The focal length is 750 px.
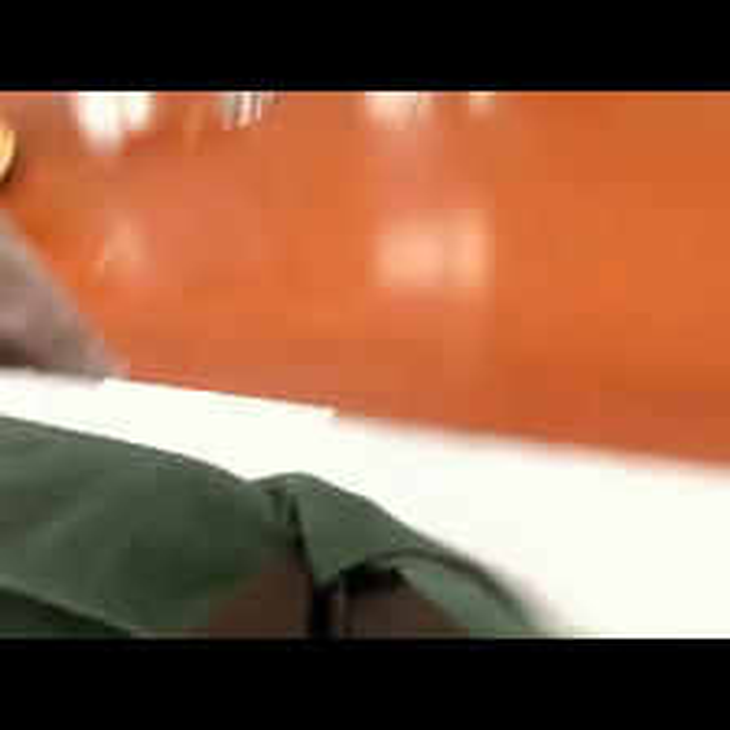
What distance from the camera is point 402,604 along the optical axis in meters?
0.14

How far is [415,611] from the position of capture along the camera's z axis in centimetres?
14.1
